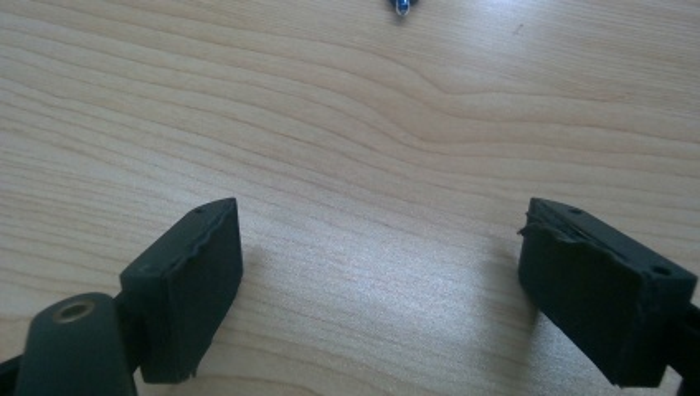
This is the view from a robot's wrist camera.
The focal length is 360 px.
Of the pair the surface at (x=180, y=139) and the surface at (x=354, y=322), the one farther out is the surface at (x=180, y=139).
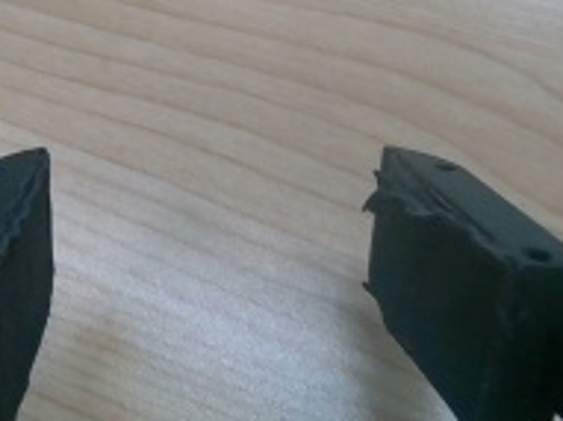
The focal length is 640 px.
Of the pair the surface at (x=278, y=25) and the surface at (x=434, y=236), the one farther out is the surface at (x=278, y=25).
